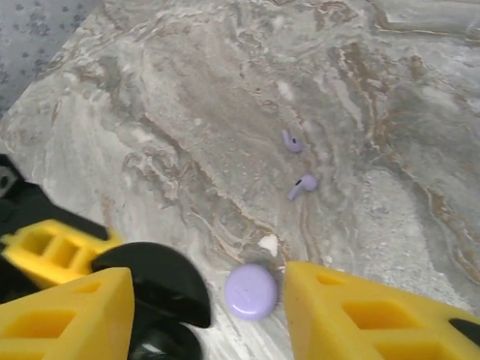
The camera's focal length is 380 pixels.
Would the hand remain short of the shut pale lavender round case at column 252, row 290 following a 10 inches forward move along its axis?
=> no
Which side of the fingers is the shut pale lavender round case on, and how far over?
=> 1.7 inches to the right
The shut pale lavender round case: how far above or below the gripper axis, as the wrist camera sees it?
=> 7.8 inches down
